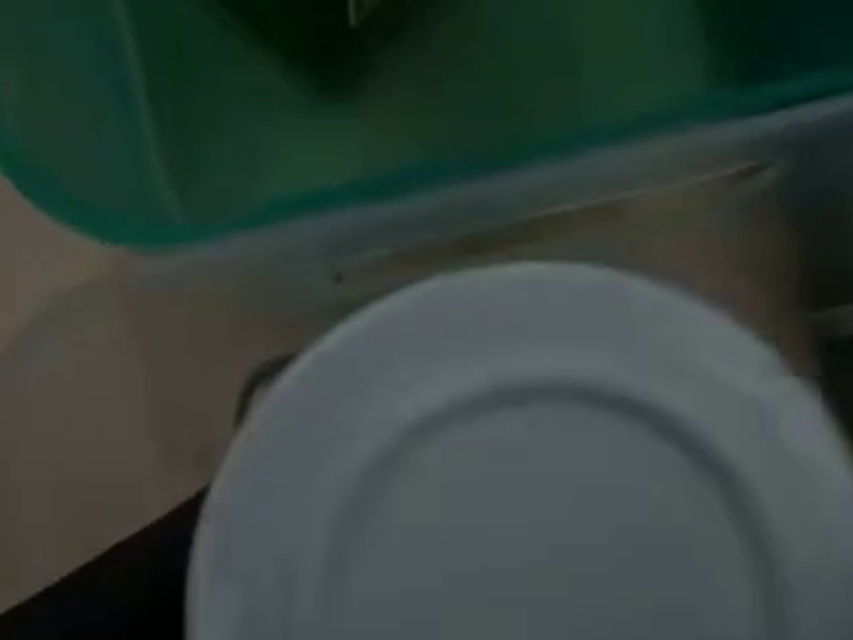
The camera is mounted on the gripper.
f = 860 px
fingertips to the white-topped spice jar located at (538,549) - 5 centimeters
